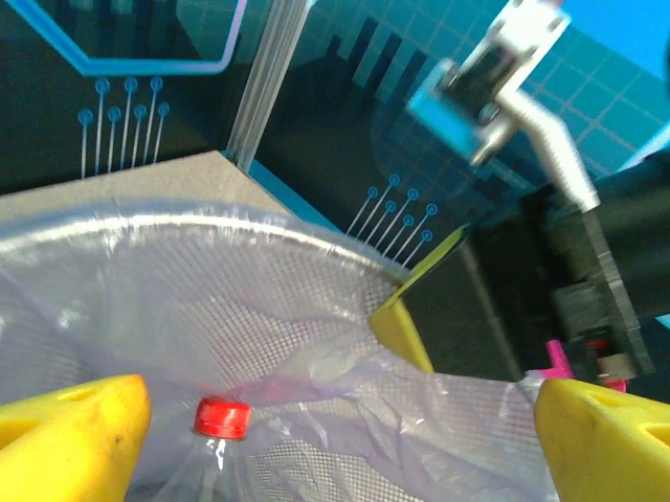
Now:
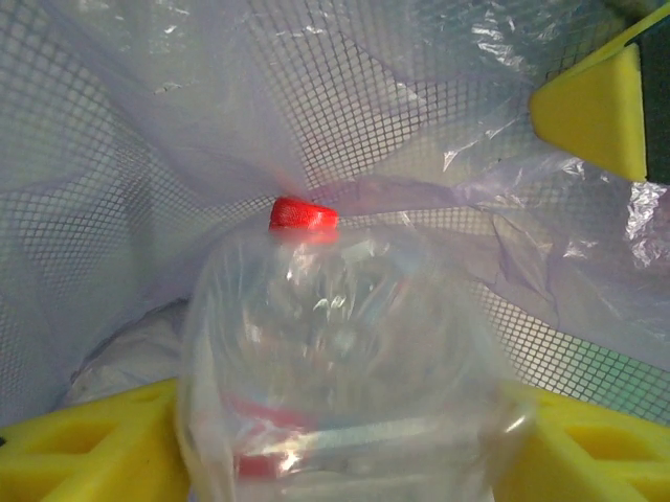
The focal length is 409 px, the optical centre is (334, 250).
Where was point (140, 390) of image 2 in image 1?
on the gripper
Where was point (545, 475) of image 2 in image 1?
on the gripper
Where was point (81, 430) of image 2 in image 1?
on the gripper
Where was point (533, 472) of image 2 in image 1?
on the gripper
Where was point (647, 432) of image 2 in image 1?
on the gripper
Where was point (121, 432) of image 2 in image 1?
on the gripper
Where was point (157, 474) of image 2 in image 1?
on the gripper
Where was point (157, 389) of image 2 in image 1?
on the gripper
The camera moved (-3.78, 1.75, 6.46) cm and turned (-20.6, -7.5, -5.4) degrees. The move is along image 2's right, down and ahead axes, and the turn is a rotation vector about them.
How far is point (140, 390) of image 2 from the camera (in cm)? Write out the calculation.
In image 1: it moves with the camera, so can't triangulate
Depth by eye ≈ 8.2 cm
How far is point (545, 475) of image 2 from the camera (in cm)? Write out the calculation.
In image 1: it moves with the camera, so can't triangulate
Depth by eye ≈ 6.6 cm
